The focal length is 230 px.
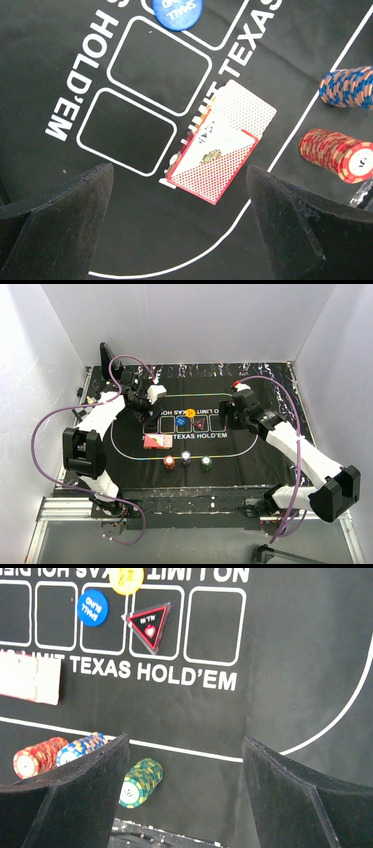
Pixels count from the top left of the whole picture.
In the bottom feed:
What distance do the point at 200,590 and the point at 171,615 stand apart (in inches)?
1.88

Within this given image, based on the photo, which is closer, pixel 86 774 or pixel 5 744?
pixel 86 774

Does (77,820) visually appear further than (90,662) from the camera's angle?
No

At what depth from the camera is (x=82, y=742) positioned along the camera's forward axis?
30.3 cm

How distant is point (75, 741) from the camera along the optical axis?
0.301 meters

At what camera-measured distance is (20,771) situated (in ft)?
1.007

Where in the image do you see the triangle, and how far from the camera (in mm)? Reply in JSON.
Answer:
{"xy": [149, 623], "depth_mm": 305}

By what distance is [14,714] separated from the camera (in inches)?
14.86

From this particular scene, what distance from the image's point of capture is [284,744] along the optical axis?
298 mm

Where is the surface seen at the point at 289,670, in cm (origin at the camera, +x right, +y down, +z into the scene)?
(12.9, -5.0, 28.5)

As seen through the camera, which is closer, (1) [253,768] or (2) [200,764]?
(1) [253,768]

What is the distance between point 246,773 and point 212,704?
18.0cm

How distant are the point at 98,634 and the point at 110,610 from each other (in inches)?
1.48

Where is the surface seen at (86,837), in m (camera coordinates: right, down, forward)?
(-0.039, 0.049, 0.087)

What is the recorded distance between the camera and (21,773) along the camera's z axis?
0.306m

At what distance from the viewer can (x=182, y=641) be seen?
1.004 feet

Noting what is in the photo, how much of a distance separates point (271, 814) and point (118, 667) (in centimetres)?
28.9

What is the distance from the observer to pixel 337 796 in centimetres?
5.5
